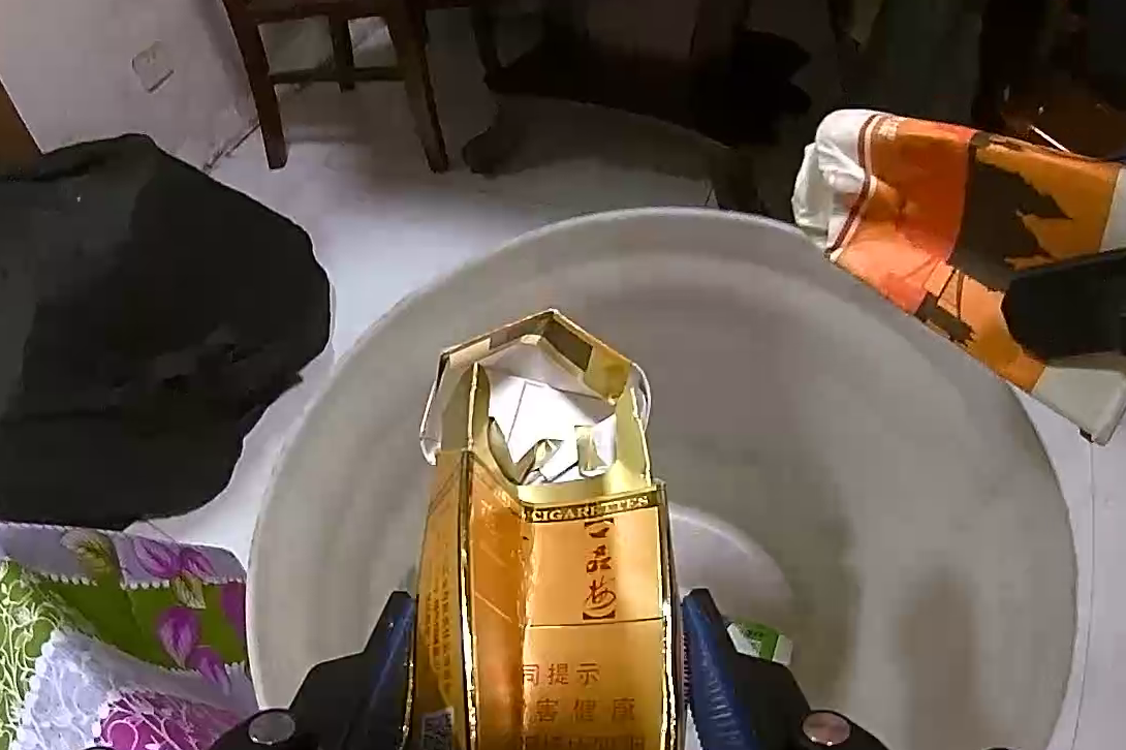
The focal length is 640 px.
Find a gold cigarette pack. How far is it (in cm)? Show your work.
Location: (554, 627)
Opposite edges: (417, 575), (675, 598)
Size in the image = √((675 - 417)² + (598 - 575)²) = 259 px
Real size ≈ 4.5 cm
Distance = focal length × real size / size in the image = 640 × 4.5 / 259 = 11.1 cm
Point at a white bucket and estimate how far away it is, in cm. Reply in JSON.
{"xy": [915, 480], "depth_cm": 22.0}
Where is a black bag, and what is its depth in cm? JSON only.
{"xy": [89, 325], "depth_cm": 68.5}
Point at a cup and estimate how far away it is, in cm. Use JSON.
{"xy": [967, 236], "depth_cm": 9.7}
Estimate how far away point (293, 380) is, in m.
0.904
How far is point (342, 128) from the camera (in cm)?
125.7
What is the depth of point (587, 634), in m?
0.106
